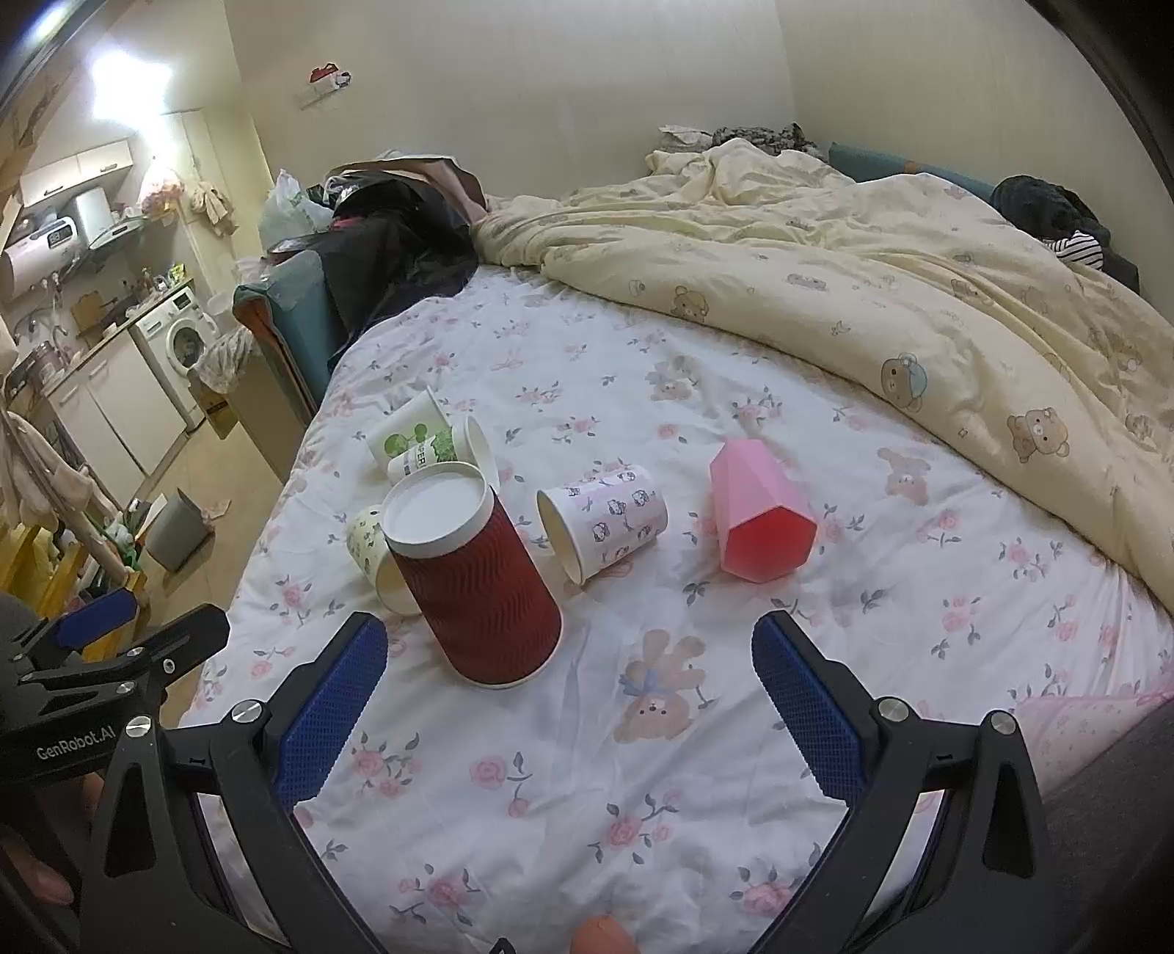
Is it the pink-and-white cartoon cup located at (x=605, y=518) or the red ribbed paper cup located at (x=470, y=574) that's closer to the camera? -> the red ribbed paper cup
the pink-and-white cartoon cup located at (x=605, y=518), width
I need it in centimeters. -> 5.5 cm
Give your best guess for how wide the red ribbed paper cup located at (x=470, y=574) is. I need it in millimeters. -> 65 mm
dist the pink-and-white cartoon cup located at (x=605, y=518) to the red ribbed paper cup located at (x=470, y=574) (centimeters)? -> 10.1 cm
